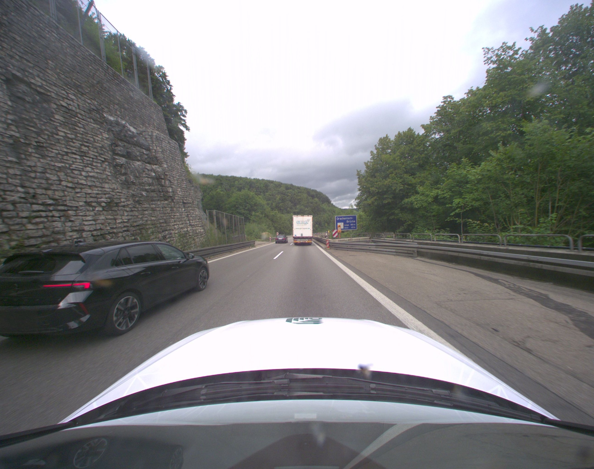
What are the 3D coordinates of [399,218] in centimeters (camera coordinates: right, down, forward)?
(1079, -158, 2451)

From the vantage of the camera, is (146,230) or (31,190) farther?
(146,230)

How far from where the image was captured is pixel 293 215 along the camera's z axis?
27717mm

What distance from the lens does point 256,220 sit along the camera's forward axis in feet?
251

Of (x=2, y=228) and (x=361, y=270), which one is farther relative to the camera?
(x=361, y=270)

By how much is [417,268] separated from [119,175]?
13.7 m

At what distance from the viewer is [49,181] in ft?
23.5

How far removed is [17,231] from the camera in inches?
238

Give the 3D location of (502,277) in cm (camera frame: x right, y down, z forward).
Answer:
(600, 129, 663)

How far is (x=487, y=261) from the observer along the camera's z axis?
7828mm

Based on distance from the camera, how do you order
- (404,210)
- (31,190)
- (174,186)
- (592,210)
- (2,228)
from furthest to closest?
(404,210), (174,186), (592,210), (31,190), (2,228)

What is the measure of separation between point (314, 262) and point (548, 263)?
8.22m

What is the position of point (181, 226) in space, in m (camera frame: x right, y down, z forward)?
(-7.73, -0.42, 14.33)

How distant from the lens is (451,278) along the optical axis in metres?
6.78

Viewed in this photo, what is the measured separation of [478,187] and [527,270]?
1116 centimetres

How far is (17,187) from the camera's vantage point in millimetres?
6263

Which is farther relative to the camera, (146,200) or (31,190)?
(146,200)

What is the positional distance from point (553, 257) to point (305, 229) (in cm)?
2323

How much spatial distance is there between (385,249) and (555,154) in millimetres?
8530

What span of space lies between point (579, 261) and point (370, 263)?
674cm

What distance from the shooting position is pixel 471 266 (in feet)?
27.7

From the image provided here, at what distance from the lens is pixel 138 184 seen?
1179 centimetres

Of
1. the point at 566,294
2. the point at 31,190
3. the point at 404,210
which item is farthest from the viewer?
the point at 404,210
